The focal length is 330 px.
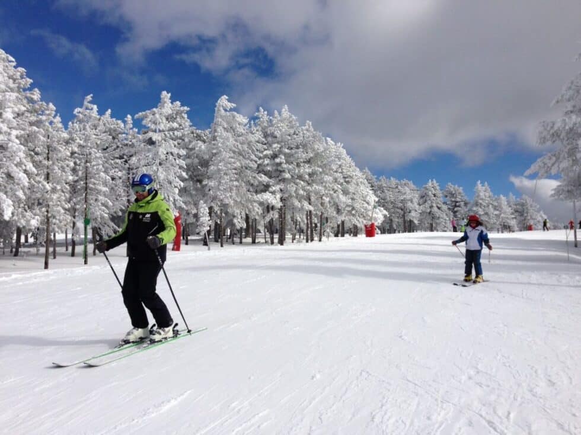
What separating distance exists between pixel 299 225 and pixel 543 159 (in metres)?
27.4

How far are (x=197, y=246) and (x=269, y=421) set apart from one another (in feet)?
101

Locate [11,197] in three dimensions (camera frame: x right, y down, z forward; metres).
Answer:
(-14.36, -1.01, 17.16)

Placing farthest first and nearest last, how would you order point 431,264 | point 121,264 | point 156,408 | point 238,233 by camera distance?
1. point 238,233
2. point 121,264
3. point 431,264
4. point 156,408

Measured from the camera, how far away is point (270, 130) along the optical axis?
33688 mm

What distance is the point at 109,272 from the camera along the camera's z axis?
42.4ft

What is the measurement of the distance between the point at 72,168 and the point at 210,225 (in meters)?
12.0

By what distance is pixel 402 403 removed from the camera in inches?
110

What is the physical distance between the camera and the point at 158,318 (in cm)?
458

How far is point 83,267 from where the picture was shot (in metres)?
14.1

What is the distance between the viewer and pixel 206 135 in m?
34.8

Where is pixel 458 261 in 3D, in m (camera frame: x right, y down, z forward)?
(6.92, 1.83, 13.73)

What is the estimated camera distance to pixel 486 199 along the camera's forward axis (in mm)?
73688

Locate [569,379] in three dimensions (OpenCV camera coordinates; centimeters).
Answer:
(268, 156, 321)

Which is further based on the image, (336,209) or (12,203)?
(336,209)

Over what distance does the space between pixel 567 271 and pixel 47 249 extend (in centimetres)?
2610

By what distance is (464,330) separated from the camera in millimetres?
4844

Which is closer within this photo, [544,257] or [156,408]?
[156,408]

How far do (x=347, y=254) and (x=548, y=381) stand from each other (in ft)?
45.9

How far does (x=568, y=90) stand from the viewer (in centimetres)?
1672

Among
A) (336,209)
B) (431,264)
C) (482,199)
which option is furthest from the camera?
(482,199)

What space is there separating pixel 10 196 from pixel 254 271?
14421mm

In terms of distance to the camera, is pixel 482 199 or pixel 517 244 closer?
pixel 517 244
